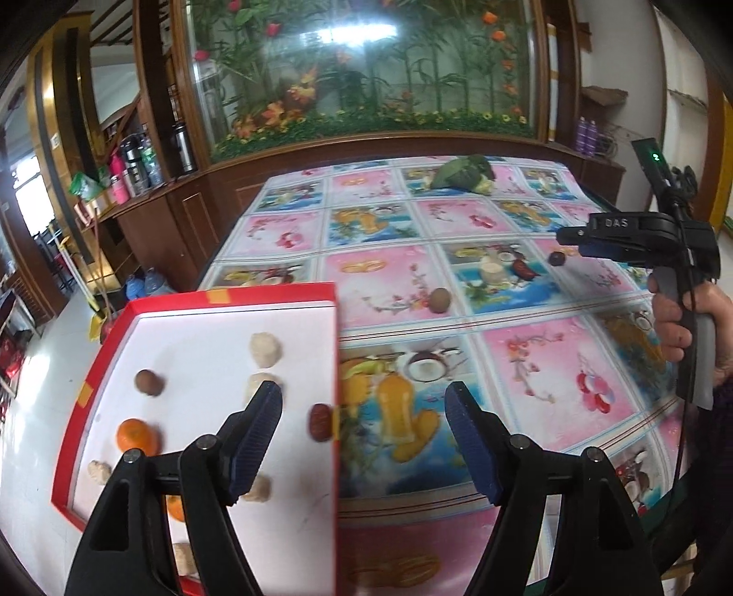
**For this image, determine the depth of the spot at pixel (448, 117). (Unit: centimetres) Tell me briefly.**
Its depth is about 111.2 cm.

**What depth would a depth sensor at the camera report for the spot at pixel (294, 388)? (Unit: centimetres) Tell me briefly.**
20.8 cm from the camera.

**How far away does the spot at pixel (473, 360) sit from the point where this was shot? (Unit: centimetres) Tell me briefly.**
About 21.8 cm from the camera.

